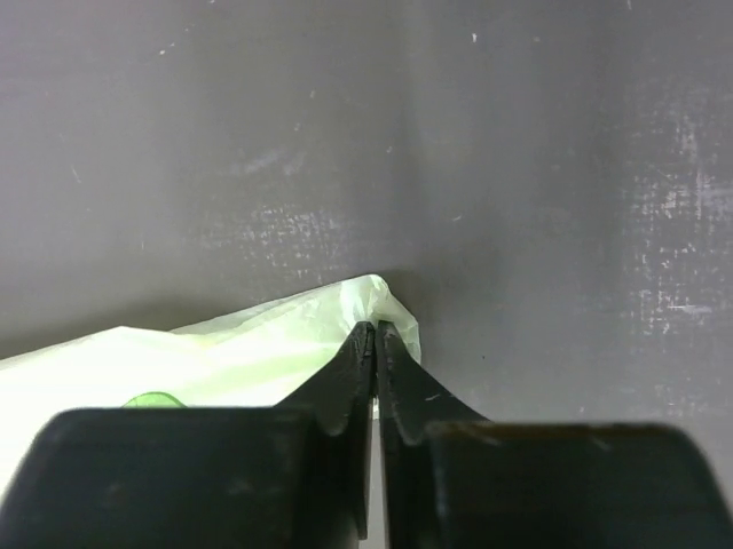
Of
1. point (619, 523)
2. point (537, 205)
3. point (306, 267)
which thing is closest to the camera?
point (619, 523)

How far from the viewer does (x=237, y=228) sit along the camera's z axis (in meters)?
0.152

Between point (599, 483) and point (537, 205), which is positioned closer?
point (599, 483)

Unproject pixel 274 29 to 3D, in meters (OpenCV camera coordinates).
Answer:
(-0.028, -0.071, 0.128)

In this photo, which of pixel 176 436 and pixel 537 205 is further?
pixel 537 205

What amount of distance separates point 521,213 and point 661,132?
0.130ft

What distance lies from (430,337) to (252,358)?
65mm

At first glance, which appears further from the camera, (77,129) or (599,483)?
(77,129)

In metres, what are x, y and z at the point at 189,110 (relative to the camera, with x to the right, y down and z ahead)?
(-0.059, -0.053, 0.142)

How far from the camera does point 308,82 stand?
0.131m

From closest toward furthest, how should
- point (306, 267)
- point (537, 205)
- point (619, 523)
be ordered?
point (619, 523), point (537, 205), point (306, 267)

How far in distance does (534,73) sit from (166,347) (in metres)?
0.153

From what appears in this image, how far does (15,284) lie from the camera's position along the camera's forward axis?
7.27 inches

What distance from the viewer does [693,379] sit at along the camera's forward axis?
132 mm

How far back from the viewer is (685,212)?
0.388 ft

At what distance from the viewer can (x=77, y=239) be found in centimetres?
17.0

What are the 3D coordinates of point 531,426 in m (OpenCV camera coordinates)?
(0.012, 0.011, 0.034)

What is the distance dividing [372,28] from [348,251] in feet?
0.213

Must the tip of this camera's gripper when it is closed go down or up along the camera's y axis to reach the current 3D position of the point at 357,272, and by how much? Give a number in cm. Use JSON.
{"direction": "up", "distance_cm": 2.0}

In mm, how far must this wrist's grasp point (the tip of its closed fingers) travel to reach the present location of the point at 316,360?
25

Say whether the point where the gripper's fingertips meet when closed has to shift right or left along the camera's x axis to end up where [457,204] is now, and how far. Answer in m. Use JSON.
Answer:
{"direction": "right", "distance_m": 0.024}

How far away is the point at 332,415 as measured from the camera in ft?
0.249

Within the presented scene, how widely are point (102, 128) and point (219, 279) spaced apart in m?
0.065

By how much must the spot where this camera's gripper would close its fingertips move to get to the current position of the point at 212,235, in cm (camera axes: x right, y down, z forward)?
(-5.6, -3.3, 0.6)

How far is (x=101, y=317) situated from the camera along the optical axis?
0.179 meters

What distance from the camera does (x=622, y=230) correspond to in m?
0.123
